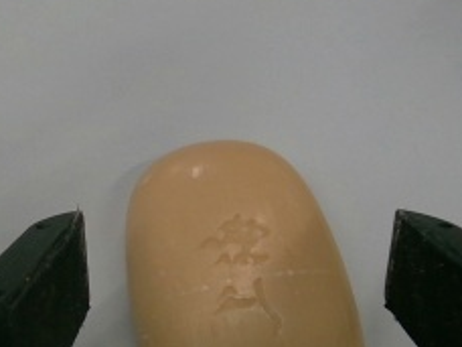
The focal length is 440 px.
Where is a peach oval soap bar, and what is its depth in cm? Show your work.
Position in the image: (244, 309)
Endpoints: (137, 324), (346, 284)
Size in the image = sqrt((346 - 137)^2 + (324 - 284)^2) = 213 px
Real size: about 5.3 cm
Depth = focal length * real size / size in the image = 440 * 5.3 / 213 = 10.9 cm
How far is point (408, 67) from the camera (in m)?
0.170
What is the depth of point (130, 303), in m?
0.115
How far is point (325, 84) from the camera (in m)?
0.165
